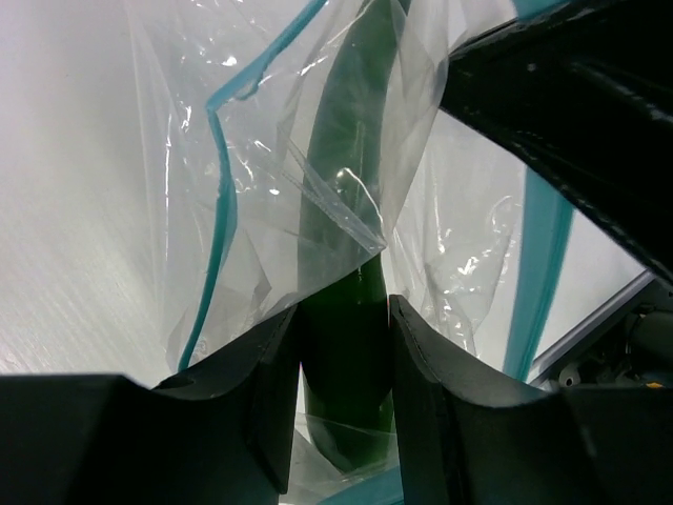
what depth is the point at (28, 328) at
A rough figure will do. about 19cm
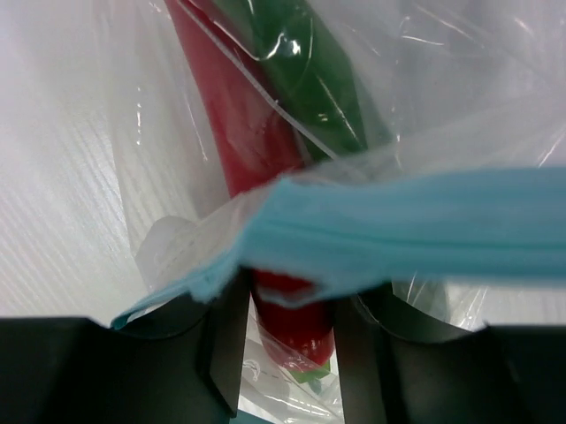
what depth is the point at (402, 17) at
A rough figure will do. about 11cm
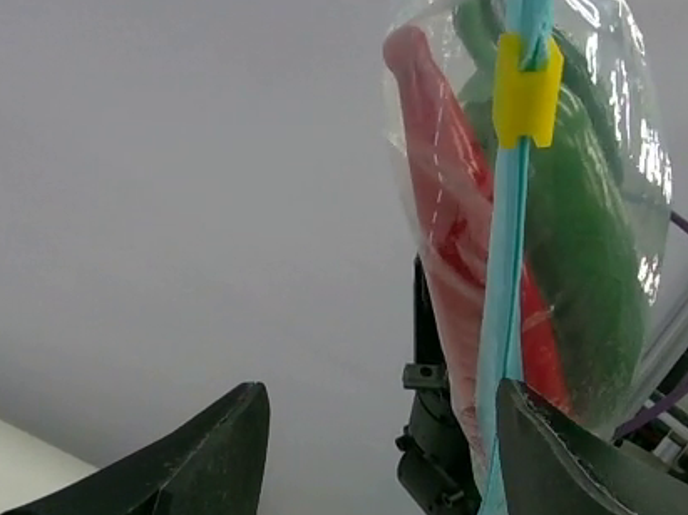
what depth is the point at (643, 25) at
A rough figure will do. about 72cm
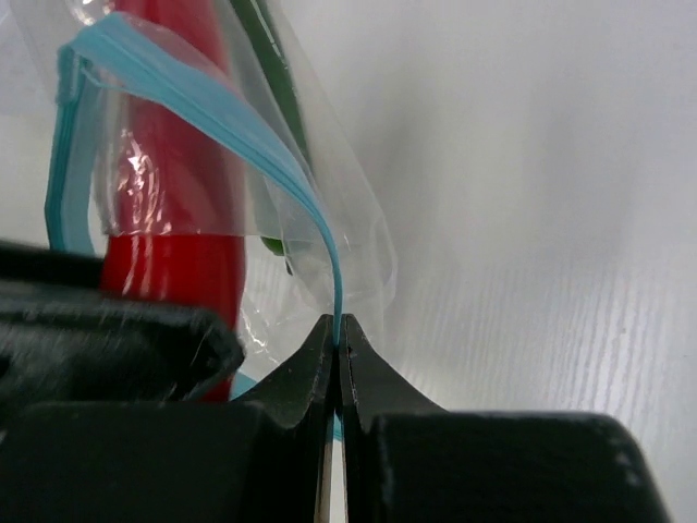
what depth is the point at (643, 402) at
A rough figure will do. about 21cm
